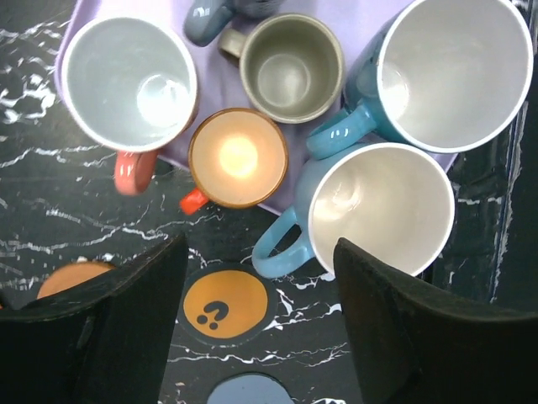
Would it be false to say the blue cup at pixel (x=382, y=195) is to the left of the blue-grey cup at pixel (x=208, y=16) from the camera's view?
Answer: yes
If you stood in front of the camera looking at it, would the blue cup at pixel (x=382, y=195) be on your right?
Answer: no
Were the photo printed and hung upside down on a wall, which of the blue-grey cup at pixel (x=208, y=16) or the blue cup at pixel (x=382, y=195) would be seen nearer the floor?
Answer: the blue-grey cup
